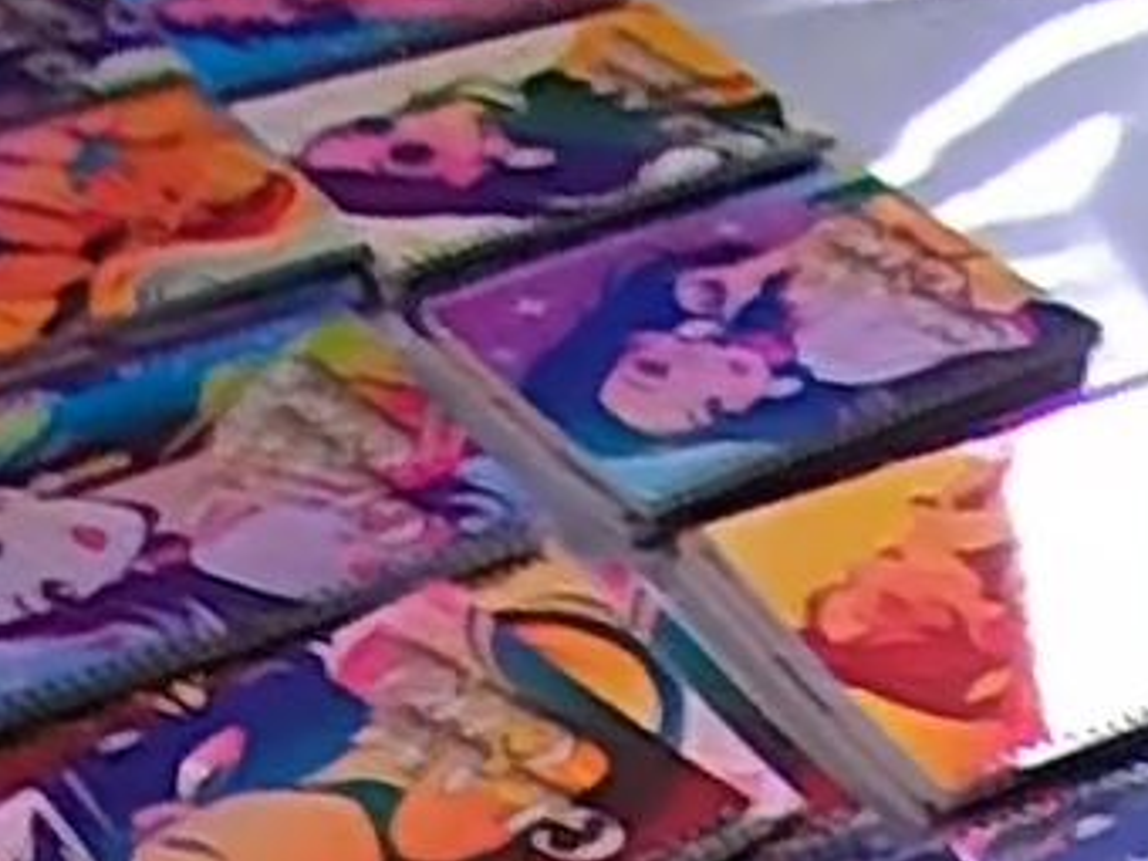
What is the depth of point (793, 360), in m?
0.861
